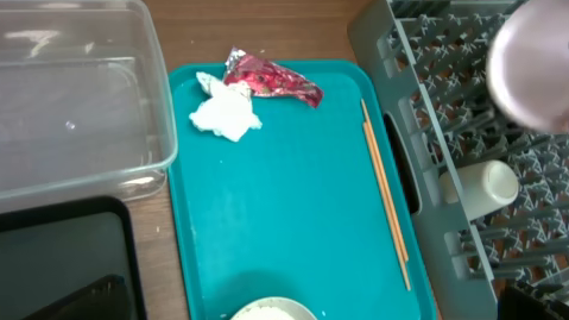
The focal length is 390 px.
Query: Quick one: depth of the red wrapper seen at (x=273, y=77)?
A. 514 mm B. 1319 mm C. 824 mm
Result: A
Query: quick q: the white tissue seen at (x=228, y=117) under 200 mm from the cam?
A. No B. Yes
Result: A
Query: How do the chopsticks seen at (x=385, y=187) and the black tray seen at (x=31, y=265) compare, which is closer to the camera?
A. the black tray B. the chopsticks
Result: A
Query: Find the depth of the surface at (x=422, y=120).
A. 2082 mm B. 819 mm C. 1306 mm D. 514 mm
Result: D
